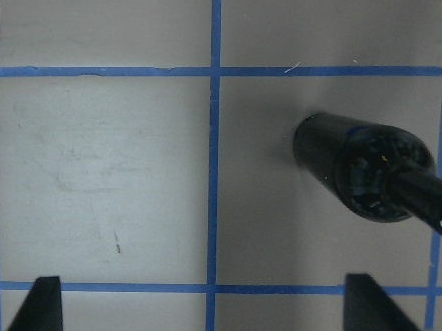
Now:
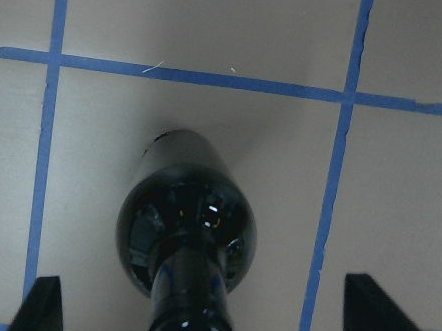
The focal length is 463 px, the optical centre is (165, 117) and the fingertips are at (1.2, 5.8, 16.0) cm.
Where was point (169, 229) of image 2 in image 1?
[375, 168]
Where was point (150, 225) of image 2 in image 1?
[362, 170]
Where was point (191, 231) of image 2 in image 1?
[399, 164]
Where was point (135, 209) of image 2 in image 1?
[347, 164]
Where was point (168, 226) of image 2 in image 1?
[373, 167]
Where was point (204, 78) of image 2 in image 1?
[333, 71]
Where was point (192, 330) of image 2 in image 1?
out of view
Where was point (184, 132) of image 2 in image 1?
[323, 113]
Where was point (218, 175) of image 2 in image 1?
[395, 128]
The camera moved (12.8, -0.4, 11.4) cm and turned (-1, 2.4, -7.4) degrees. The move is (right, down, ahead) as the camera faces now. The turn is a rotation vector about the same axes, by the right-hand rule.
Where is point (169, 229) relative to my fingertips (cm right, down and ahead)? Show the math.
Same point in image 1: (375, 168)
Lens distortion: small
With the camera's turn undone = (375, 168) rotated by (1, -2.4, 7.4) degrees = (344, 184)
Disparity in x = 344 - 169 = 175 px
Pixels from centre = 344 - 165 = 179 px
Depth = (focal length · move right - pixels from centre · move ahead) / disparity = (463 · 12.8 - 179 · 11.4) / 175 = (5926.4 - 2040.6) / 175 = 3885.8 / 175 = 22.2 cm
Right of the camera = (x - centre x) · depth / focal length = (169 - 165) · 22.2 / 463 = 0.2 cm
Down from the camera = (y - centre y) · depth / focal length = (229 - 117) · 22.2 / 463 = 5.4 cm
Offset = (right, down, depth) - fingertips = (0.2, 5.4, 22.2) - (1.2, 5.8, 16.0) = (-1.0, -0.4, 6.2) cm
Between the fingers? no
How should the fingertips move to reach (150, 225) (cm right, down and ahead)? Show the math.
Same point in image 1: (362, 170)
Lens distortion: small
With the camera's turn undone = (362, 170) rotated by (1, -2.4, 7.4) degrees = (331, 184)
Disparity in x = 331 - 150 = 181 px
Pixels from centre = 331 - 165 = 166 px
Depth = (focal length · move right - pixels from centre · move ahead) / disparity = (463 · 12.8 - 166 · 11.4) / 181 = (5926.4 - 1892.4) / 181 = 4034 / 181 = 22.3 cm
Right of the camera = (x - centre x) · depth / focal length = (150 - 165) · 22.3 / 463 = -0.7 cm
Down from the camera = (y - centre y) · depth / focal length = (225 - 117) · 22.3 / 463 = 5.2 cm
Offset = (right, down, depth) - fingertips = (-0.7, 5.2, 22.3) - (1.2, 5.8, 16.0) = (-1.9, -0.6, 6.3) cm
Between the fingers? no
